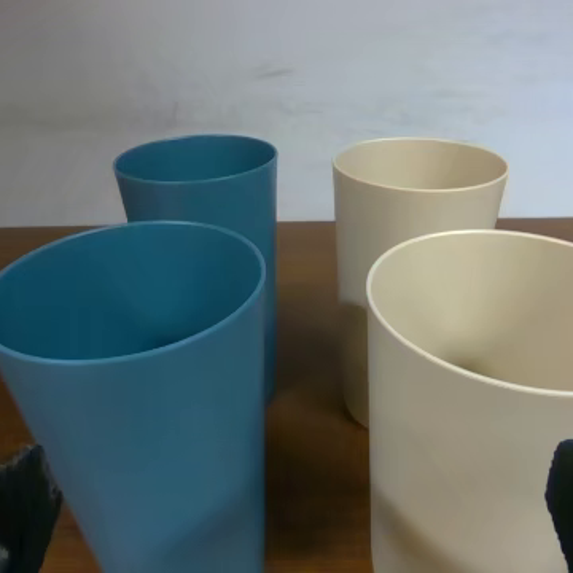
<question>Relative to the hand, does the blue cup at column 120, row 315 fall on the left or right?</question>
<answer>left</answer>
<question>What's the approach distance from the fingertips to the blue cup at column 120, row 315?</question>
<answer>about 111 mm</answer>
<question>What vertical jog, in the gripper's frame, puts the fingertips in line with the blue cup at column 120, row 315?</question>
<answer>30 mm down</answer>
